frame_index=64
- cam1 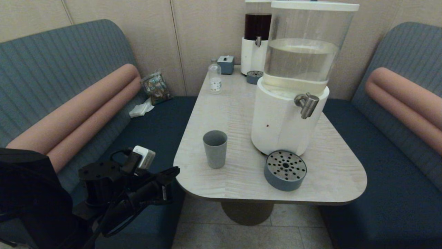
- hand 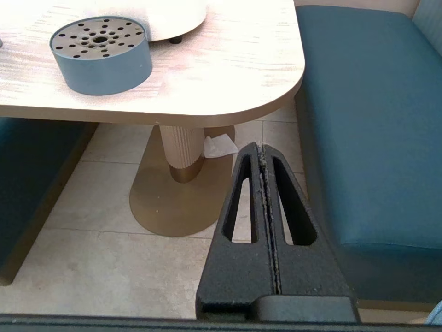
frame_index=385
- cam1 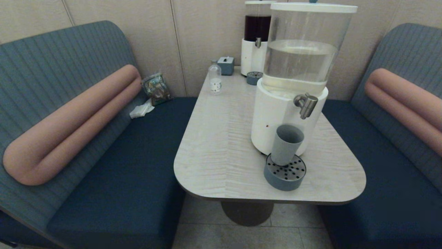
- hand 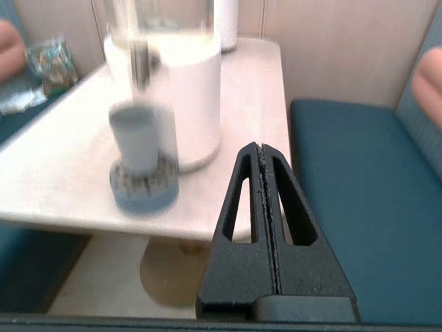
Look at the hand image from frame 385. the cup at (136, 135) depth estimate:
47.4 centimeters
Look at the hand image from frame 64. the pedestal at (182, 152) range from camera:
109.6 centimeters
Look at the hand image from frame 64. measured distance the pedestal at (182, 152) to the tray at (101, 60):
74.9 centimeters
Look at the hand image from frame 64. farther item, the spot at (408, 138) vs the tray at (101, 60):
The spot at (408, 138)
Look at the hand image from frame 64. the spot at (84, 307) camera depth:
91.8 centimeters
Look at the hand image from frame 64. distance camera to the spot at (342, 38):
110.4 centimeters
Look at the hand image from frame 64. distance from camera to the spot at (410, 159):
69.4 centimeters
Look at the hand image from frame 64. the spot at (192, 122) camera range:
36.0 centimeters
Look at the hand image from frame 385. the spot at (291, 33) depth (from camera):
132.7 centimeters
